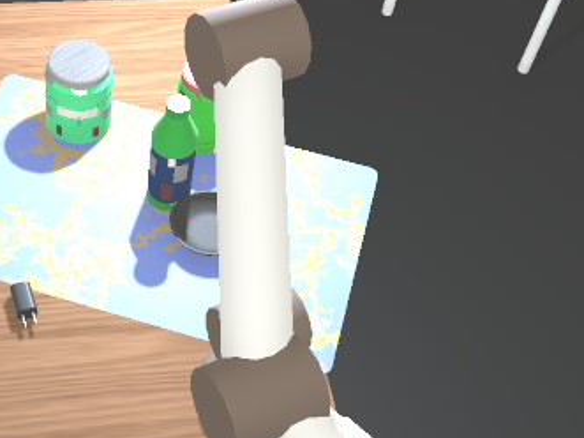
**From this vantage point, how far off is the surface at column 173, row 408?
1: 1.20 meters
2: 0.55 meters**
1

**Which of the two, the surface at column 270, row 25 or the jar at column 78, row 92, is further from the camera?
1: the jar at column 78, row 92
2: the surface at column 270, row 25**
1

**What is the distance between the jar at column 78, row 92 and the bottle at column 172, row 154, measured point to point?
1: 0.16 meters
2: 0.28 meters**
1

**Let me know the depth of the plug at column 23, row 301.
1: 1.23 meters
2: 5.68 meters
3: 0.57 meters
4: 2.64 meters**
1

